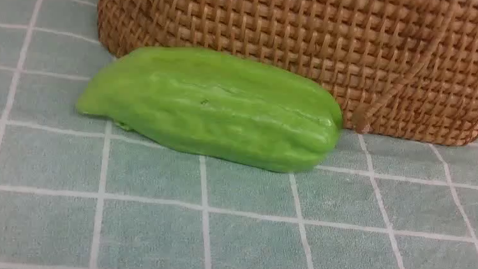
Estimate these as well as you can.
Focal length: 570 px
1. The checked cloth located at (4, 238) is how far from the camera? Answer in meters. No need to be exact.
0.23m.
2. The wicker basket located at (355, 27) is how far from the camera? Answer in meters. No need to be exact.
0.29m.
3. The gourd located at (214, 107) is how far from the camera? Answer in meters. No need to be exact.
0.27m.
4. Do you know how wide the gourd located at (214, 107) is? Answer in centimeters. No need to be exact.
Just about 5cm.
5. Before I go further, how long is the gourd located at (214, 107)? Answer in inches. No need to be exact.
Maybe 5in.
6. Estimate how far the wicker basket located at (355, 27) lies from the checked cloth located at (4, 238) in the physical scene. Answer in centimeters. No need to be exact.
I'd say 19cm.
